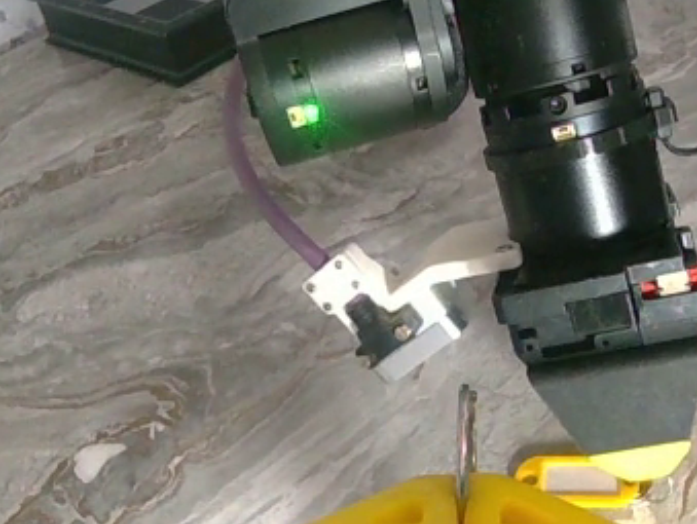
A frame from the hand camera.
Farther one, the surface at (48,453) or the surface at (529,233)? the surface at (48,453)
The surface at (607,23) or the surface at (27,33), which one's closer? the surface at (607,23)
the surface at (397,175) or the surface at (615,118) nearer to camera the surface at (615,118)
Could you estimate how far the surface at (264,366) is from the camera? Report lengths in cm. A rough figure will do. 39 centimetres
Distance from the surface at (397,175) to the surface at (264,366)? Report lengths in cm. A rough figure will do. 16 centimetres
